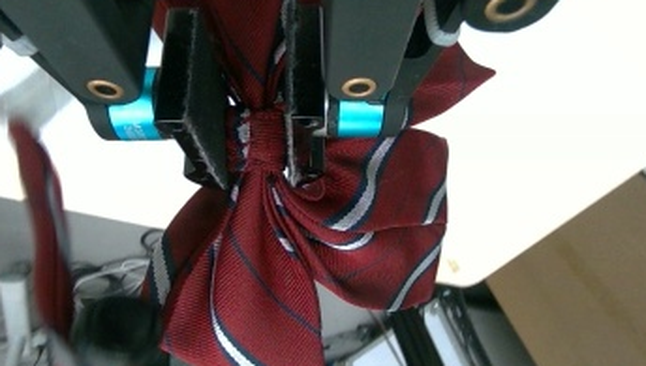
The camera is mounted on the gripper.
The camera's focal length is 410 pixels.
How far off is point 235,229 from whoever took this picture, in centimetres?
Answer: approx. 10 cm
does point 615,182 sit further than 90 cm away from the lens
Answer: no
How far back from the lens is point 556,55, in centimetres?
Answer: approx. 30 cm
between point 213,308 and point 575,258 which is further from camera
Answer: point 575,258
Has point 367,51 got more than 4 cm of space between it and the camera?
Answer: yes
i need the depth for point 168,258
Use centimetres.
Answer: approx. 11 cm
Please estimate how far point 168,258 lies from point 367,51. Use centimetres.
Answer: approx. 8 cm
